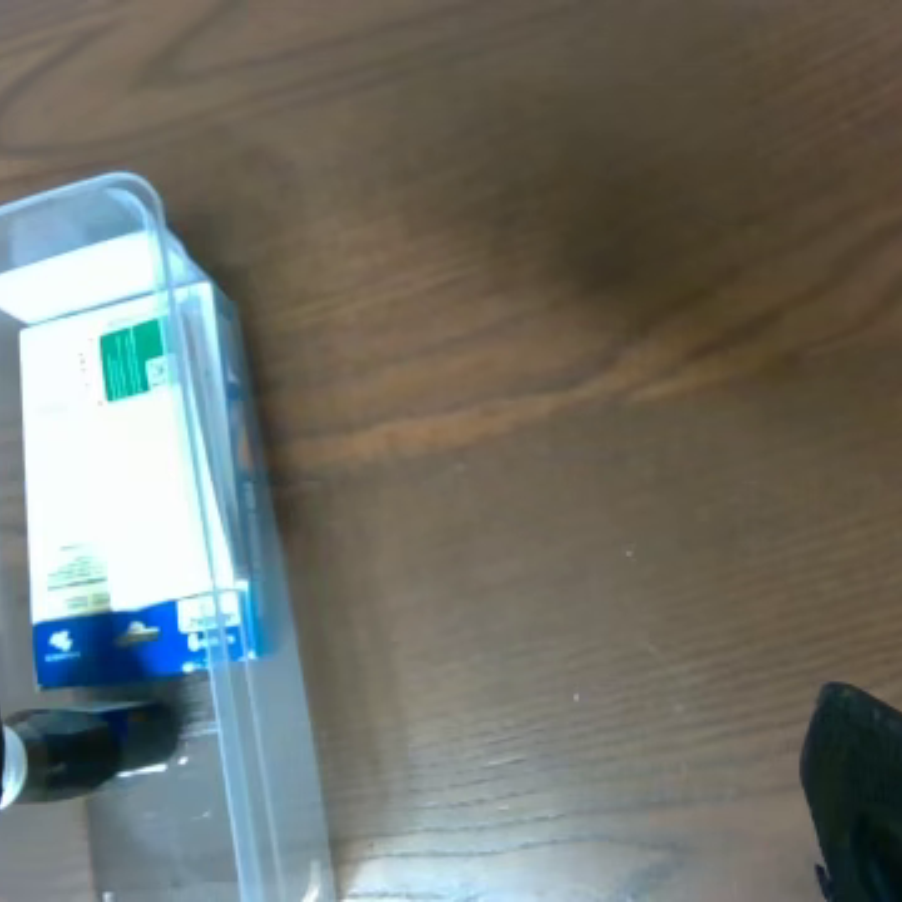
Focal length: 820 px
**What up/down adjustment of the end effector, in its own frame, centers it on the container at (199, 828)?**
22.9 centimeters down.

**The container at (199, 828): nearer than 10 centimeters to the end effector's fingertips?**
No.

